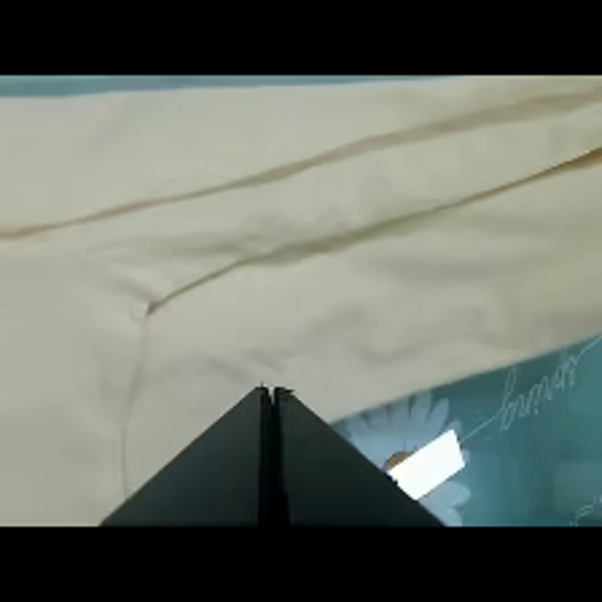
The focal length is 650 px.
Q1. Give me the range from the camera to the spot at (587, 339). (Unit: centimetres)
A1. 48.3 centimetres

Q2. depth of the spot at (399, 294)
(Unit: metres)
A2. 0.379 metres

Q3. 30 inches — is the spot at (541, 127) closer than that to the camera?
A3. Yes

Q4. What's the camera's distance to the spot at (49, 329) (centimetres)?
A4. 27.0 centimetres

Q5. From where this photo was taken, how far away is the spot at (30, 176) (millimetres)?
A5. 267 millimetres

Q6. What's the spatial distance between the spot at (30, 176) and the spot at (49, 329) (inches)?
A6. 2.5 inches

